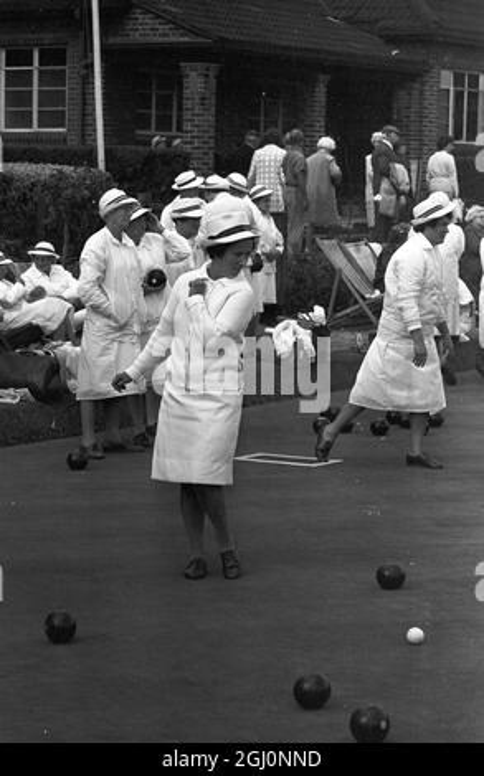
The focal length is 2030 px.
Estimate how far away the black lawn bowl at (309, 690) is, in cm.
718.8
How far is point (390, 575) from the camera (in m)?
9.34
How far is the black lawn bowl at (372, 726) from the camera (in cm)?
671.1
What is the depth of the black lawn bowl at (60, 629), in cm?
817.2
